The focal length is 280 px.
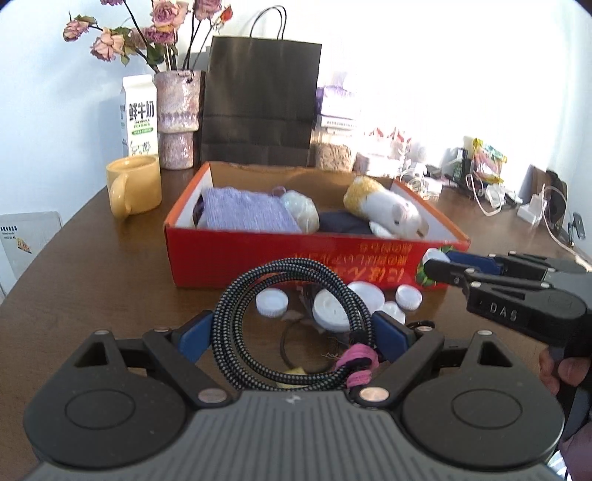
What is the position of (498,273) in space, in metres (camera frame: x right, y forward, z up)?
(0.174, 0.188, -0.023)

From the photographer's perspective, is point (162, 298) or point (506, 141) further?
point (506, 141)

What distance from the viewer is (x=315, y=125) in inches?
23.52

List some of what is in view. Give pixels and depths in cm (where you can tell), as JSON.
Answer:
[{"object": "brown wooden table", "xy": [111, 281], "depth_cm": 25.4}, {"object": "coiled black-and-white braided cable", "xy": [296, 322]}, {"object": "red cardboard box", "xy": [296, 252]}]

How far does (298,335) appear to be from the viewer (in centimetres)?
23.1

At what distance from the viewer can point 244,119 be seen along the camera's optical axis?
57.0 centimetres

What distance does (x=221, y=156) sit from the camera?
0.602 meters

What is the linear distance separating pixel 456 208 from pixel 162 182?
27.08 inches

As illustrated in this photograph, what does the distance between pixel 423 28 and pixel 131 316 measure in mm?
967

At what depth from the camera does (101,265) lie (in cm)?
27.3

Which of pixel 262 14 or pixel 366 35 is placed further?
pixel 366 35

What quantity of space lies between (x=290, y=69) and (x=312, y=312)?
53.4 centimetres

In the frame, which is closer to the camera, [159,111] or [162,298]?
[162,298]

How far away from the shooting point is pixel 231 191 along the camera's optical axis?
0.349 meters

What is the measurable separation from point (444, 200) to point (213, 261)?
0.625 m

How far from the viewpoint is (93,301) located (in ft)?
0.736

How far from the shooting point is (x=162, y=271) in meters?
0.283

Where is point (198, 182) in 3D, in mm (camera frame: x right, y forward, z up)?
(-126, 342, 85)
